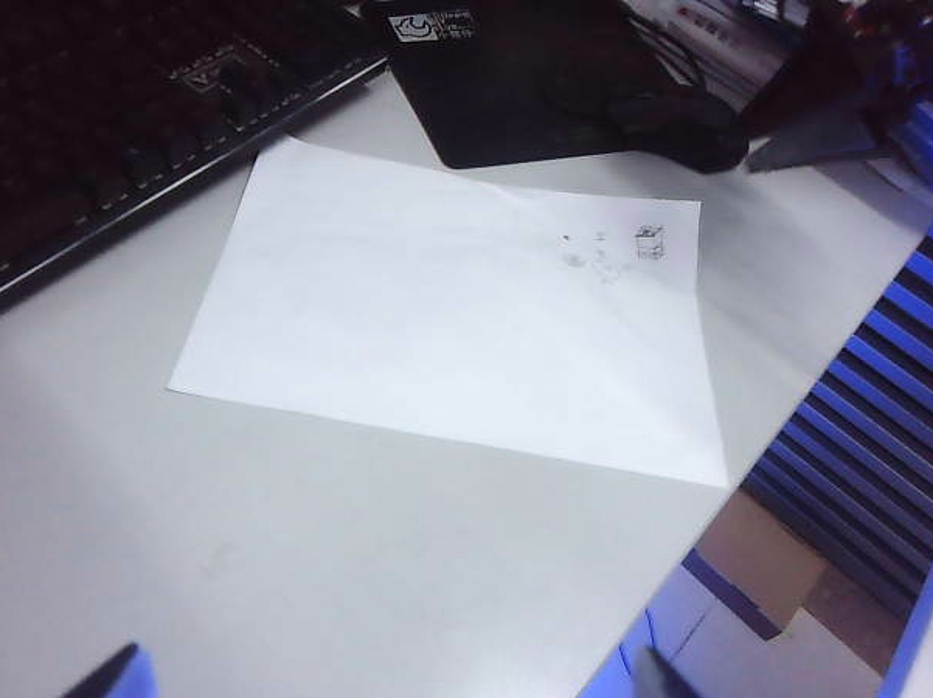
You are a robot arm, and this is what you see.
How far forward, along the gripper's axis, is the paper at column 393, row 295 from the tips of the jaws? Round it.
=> 32 centimetres.
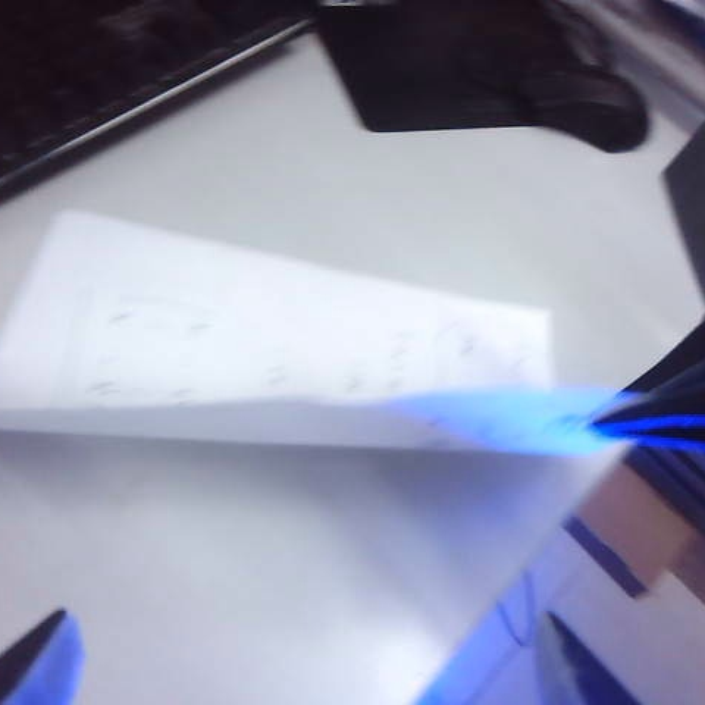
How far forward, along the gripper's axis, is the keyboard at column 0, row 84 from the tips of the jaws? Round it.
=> 32 centimetres.
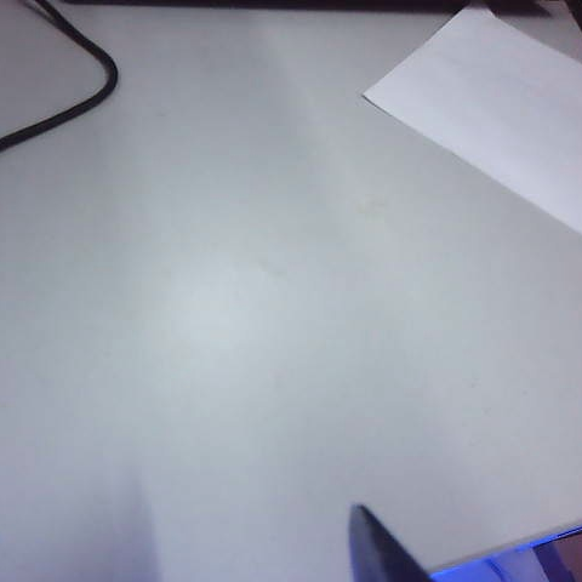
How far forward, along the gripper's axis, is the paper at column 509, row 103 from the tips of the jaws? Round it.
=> 30 centimetres.
